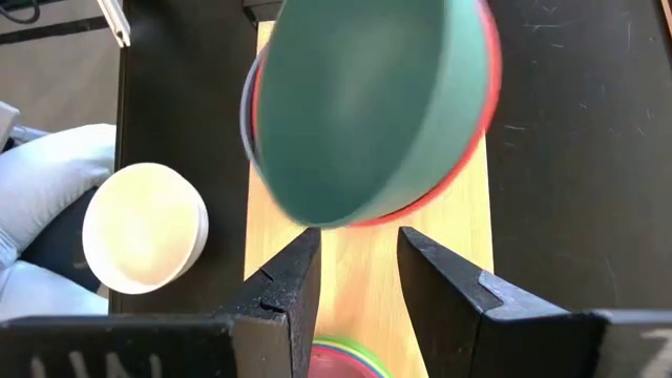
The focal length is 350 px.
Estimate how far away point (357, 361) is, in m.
0.230
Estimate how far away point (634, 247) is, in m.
0.368
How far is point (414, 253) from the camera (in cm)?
9.2
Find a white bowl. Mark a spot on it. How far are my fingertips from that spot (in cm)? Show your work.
Where the fingertips would meet: at (368, 249), depth ≈ 10.9 cm
White bowl: at (145, 218), depth ≈ 44.8 cm
Ahead = object depth − fingertip depth = 44.8 − 10.9 = 33.9 cm
Right of the fingertips ≈ -25.8 cm
Down from the fingertips ≈ 1.9 cm
Straight-line distance = √(ahead² + right² + down²) = √(33.9² + (-25.8)² + 1.9²) = 42.6 cm
